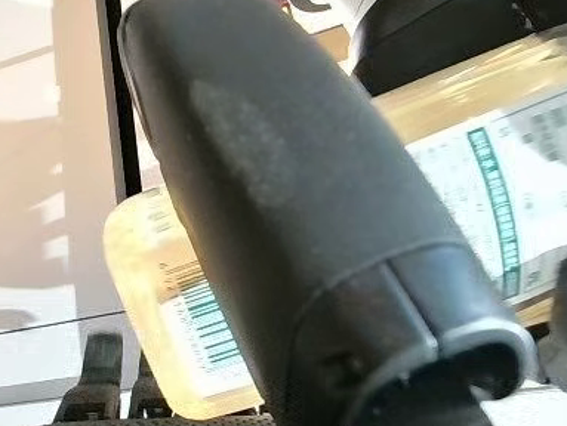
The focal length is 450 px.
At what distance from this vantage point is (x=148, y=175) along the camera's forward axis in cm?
30.1

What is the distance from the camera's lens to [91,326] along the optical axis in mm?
293

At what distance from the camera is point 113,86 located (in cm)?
32.4

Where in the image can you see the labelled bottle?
(564,185)

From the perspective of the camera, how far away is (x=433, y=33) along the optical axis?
16.6 centimetres

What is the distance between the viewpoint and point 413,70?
166mm

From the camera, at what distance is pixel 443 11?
6.52 inches
